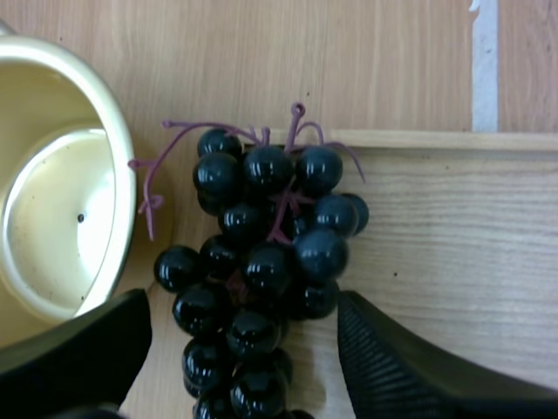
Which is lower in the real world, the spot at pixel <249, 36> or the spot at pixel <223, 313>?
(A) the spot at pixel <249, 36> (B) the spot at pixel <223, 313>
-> A
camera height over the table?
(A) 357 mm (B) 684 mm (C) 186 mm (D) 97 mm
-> C
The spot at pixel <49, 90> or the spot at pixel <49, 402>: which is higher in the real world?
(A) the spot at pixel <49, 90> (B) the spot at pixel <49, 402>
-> B
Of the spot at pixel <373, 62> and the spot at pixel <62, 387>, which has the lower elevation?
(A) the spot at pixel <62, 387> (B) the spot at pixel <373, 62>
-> B
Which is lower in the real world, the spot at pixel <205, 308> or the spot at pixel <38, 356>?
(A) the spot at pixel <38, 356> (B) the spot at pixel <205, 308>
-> B
